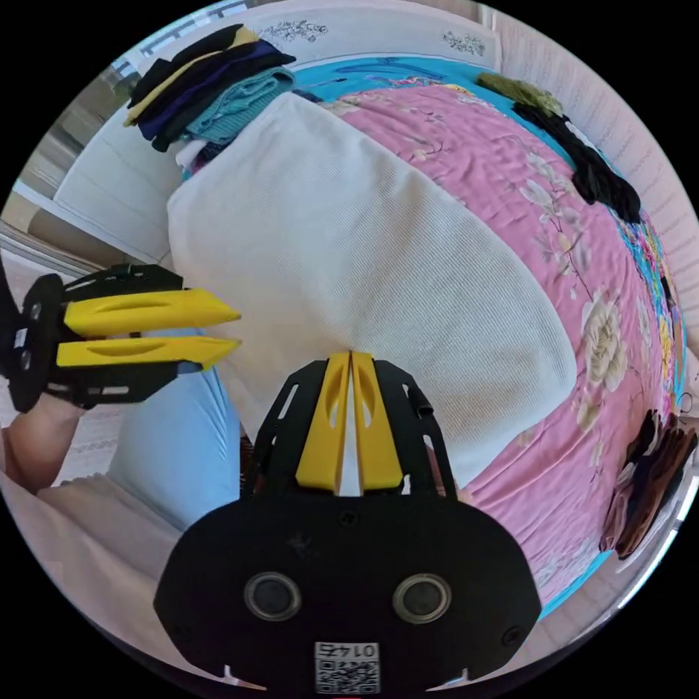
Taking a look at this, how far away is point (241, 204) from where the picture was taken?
202 millimetres

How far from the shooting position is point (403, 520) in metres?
0.043

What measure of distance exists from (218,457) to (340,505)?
32.6cm

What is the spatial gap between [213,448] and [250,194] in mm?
360

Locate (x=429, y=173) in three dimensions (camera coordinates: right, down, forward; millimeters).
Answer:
(127, -278, 248)

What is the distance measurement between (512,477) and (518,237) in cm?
35.9

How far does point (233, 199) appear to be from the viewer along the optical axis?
20.5 centimetres

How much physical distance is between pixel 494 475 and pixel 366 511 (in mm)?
275

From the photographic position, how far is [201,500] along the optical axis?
0.211 metres

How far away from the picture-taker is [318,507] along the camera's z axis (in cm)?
4.6

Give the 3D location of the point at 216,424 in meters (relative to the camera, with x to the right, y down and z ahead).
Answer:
(-0.208, 0.118, 0.275)

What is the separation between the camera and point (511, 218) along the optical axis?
9.46 inches

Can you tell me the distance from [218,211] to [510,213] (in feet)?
1.458

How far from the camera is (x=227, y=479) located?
26.9 cm

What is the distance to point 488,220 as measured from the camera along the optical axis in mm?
242

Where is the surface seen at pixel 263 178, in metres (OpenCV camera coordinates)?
(-0.104, -0.211, 0.192)

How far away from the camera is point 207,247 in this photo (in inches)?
8.49
